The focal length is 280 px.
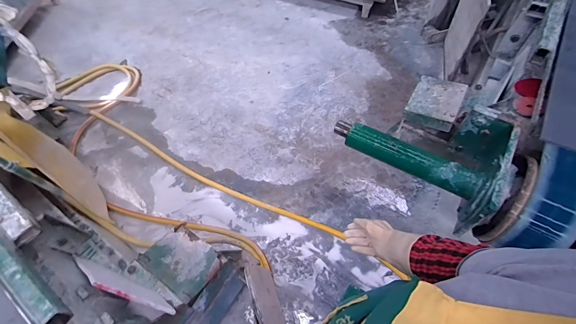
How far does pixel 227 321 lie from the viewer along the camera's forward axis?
3.968 feet

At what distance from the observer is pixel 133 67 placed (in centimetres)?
209.5

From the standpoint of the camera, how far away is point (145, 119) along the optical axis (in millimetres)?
1863

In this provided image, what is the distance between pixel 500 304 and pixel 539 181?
0.68 metres

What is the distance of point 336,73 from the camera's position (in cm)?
199.5

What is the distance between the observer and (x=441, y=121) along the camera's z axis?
1.25 m

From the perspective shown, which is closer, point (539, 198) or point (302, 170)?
point (539, 198)

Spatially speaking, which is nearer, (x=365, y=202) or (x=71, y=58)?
(x=365, y=202)

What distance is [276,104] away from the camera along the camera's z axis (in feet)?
6.13

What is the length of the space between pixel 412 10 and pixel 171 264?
2.50 metres

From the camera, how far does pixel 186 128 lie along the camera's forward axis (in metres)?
1.80

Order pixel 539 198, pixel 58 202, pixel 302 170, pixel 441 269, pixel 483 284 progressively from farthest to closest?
pixel 302 170 > pixel 58 202 > pixel 539 198 > pixel 441 269 > pixel 483 284

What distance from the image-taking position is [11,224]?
778 mm

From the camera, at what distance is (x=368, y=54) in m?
2.04

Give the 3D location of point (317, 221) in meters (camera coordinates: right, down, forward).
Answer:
(0.152, 0.304, 1.449)

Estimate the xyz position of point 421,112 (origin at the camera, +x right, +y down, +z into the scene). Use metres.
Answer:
(0.613, -0.227, 1.297)

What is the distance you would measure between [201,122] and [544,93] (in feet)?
5.41

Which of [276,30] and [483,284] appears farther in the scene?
[276,30]

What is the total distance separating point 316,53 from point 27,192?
1.88 metres

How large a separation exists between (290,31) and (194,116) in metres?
1.09

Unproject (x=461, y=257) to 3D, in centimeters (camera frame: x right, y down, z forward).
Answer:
(23.0, 12.7, 37.5)

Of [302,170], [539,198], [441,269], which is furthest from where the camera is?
[302,170]

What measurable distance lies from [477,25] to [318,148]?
1.03 metres
